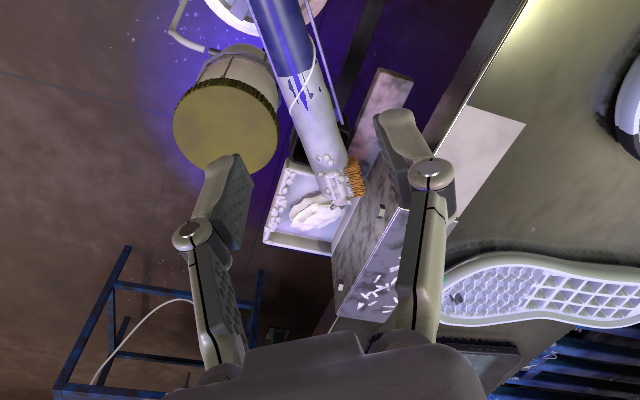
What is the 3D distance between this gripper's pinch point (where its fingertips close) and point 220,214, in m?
0.035

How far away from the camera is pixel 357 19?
88.8 cm

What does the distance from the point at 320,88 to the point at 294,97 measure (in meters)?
0.018

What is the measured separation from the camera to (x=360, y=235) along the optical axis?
1.027 ft

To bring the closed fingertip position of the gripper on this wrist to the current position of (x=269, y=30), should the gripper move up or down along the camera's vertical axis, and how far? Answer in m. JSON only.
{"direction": "up", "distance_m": 0.088}

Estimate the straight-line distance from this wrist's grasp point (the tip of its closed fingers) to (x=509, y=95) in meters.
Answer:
0.143

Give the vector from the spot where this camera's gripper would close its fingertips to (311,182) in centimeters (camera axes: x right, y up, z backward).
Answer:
(-0.5, 0.6, -21.2)

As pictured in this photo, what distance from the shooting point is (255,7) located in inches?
8.28

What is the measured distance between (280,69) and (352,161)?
9.1 centimetres

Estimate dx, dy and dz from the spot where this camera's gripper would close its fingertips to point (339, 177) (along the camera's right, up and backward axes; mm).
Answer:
(18, 7, -151)

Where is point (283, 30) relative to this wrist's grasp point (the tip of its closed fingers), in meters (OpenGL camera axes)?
(-0.018, 0.087, -0.085)

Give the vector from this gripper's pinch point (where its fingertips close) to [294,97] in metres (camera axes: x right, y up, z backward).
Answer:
(-0.013, 0.056, -0.112)

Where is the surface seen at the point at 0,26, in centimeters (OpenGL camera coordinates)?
(-73.8, 40.1, -86.7)

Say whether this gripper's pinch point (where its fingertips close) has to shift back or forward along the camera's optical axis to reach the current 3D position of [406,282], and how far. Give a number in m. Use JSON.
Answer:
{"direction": "back", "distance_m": 0.054}

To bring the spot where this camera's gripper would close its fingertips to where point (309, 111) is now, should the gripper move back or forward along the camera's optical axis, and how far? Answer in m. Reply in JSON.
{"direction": "forward", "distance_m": 0.117}

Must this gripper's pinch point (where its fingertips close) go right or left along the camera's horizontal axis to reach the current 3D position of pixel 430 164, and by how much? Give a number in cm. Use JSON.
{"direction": "right", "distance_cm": 3.2}

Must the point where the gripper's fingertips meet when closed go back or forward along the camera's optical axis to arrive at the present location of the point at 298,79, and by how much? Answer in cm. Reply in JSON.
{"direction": "forward", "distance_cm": 10.3}

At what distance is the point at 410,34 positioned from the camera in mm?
914

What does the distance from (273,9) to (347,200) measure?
0.474 ft

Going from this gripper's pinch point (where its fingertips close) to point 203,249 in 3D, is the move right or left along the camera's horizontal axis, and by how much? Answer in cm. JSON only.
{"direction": "left", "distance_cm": 2.8}
